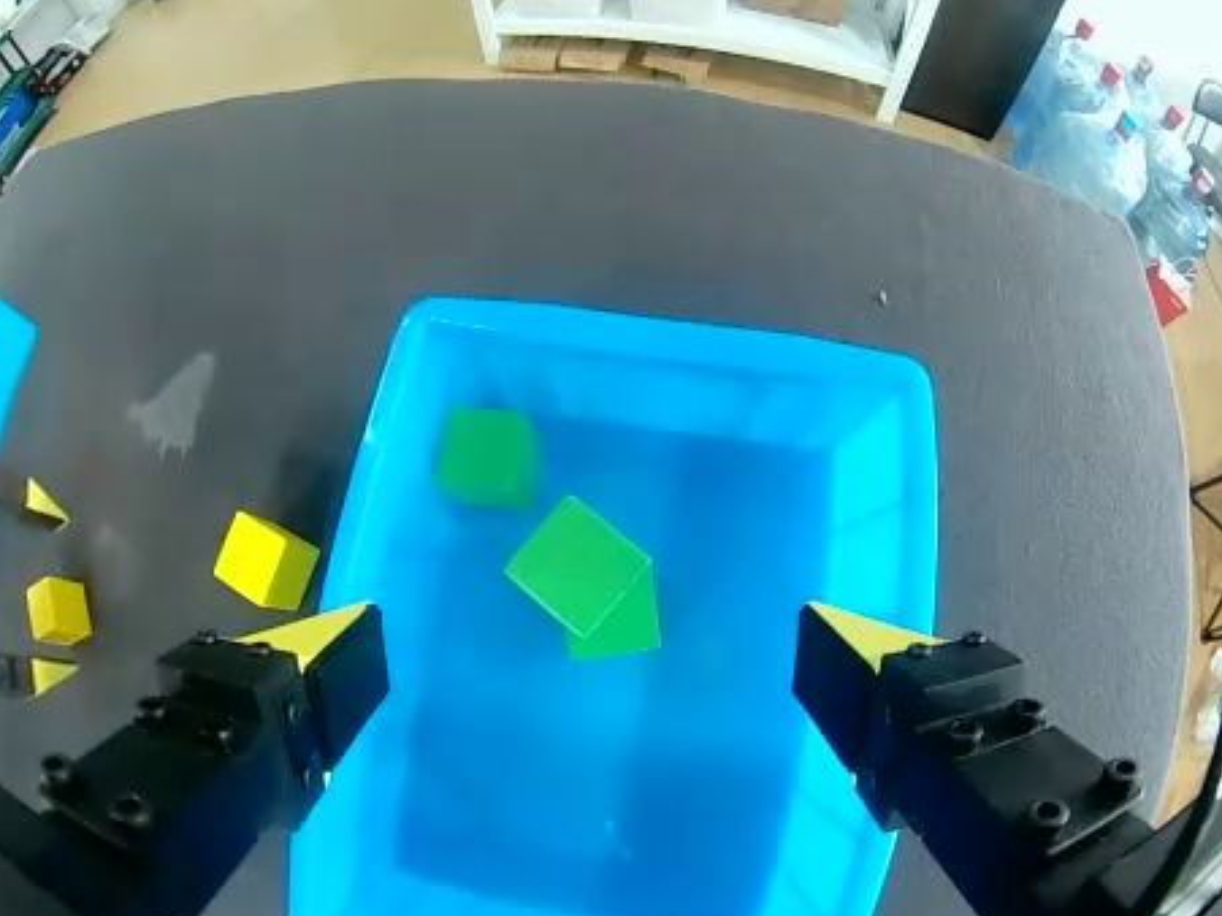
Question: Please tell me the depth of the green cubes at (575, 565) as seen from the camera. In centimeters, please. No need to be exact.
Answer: 15 centimeters

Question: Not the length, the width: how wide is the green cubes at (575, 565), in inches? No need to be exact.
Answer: 1 inch

